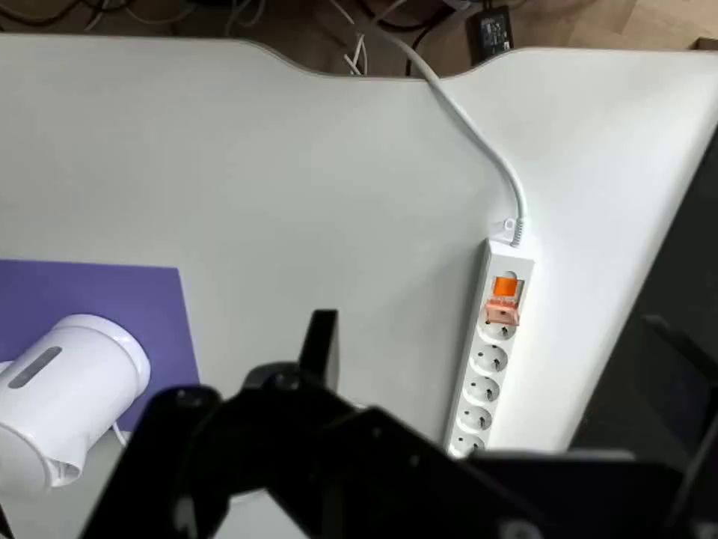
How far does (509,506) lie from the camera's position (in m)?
0.07

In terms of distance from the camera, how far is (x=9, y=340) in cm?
73.7

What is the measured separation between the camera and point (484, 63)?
1.619ft

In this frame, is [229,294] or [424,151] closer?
[424,151]

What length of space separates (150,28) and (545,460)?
0.57 metres

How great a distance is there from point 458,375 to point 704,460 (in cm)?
55.4

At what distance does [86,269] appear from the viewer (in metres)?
0.67

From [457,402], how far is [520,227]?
0.22 metres

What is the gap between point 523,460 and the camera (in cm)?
9.4

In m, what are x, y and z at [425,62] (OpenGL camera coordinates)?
(0.061, 0.190, -0.503)

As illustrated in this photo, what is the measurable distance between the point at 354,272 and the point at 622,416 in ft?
1.18

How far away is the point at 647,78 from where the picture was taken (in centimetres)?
47.7

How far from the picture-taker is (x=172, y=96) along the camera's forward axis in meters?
0.55

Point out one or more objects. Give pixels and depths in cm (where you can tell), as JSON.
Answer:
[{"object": "translucent reddish cover", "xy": [502, 311], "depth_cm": 55.7}, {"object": "white cable", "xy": [473, 130]}]

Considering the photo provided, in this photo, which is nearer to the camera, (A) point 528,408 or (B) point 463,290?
(B) point 463,290

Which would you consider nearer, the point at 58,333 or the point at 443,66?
the point at 443,66

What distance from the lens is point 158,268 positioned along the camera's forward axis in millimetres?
651

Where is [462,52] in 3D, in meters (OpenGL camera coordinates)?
(0.094, 0.197, -0.495)
